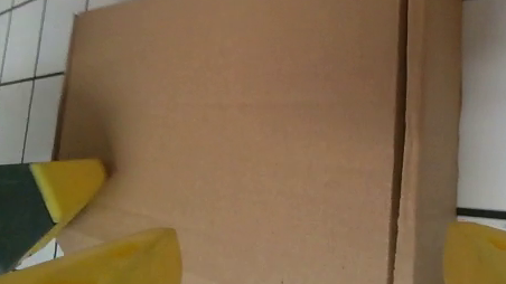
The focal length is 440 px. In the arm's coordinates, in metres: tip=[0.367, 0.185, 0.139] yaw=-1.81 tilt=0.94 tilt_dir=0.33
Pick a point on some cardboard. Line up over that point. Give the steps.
Cardboard: pixel (268, 112)
Going straight down, the gripper lands at: (484, 228)
Error right in the picture ≈ -0.073 m
Error up in the picture ≈ 0.052 m
Picture right, in the arm's axes = (cos(yaw), sin(yaw)) = (cos(-1.81), sin(-1.81)) = (-0.237, -0.972)
Picture up, in the arm's axes = (-sin(yaw), cos(yaw)) = (0.972, -0.237)
Move = error right * picture right + error up * picture up = -0.073 * (-0.237, -0.972) + 0.052 * (0.972, -0.237) = (0.068, 0.059) m
New position = tip + move = (0.367, 0.185) + (0.068, 0.059) = (0.435, 0.244) m
Distance to move = sqrt(0.068^2 + 0.059^2) = 0.090 m
Lined up to begin with (within 0.02 m)? 0.090 >= 0.02, so no
